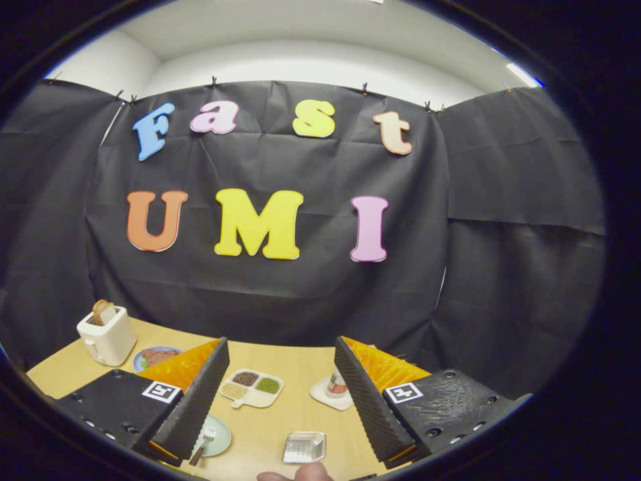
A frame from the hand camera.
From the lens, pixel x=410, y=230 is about 35.9 in away.
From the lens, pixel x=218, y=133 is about 29.3 in away.
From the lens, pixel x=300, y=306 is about 33.1 in away.
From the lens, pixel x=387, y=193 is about 35.1 in away.
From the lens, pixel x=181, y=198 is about 28.8 in away.
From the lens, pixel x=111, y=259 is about 24.8 in away.
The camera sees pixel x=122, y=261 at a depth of 25.6 in.
